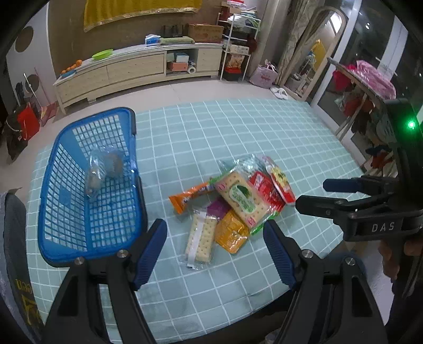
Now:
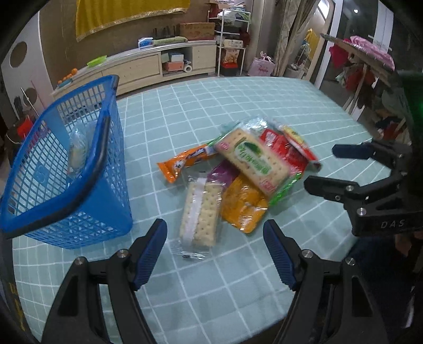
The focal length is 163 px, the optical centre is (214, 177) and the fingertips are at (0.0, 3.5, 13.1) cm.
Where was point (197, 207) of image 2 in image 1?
[199, 234]
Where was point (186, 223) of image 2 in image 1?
[190, 245]
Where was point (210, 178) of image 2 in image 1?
[209, 213]
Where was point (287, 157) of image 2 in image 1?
[269, 197]
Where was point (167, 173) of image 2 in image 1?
[176, 205]
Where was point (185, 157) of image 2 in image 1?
[191, 194]
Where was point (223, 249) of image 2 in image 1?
[215, 263]
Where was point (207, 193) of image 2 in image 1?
[206, 224]
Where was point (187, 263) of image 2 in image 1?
[189, 272]
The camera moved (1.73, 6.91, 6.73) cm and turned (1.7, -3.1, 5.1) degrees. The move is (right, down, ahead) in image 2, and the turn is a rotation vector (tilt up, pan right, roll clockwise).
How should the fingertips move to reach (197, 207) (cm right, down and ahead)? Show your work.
In image 1: (199, 234)
Lens distortion: too large to triangulate
Depth by eye ≈ 19.1 cm
Right of the camera = (x - centre x) * depth / focal length = (197 - 214) * 19.1 / 163 = -2.0 cm
Down from the camera = (y - centre y) * depth / focal length = (207 - 177) * 19.1 / 163 = 3.5 cm
From the fingertips = (right, down, depth) - fingertips = (-2.0, 3.5, 19.1) - (0.0, 3.5, 13.1) = (-2.0, 0.0, 6.0) cm
Is that point where the fingertips would close? no
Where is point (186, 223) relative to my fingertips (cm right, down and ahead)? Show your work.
In image 1: (190, 245)
Lens distortion: too large to triangulate
Depth by eye ≈ 18.2 cm
Right of the camera ≈ -3.2 cm
Down from the camera ≈ 5.3 cm
From the fingertips = (right, down, depth) - fingertips = (-3.2, 5.3, 18.2) - (0.0, 3.5, 13.1) = (-3.2, 1.8, 5.1) cm
Is that point where the fingertips would close? no
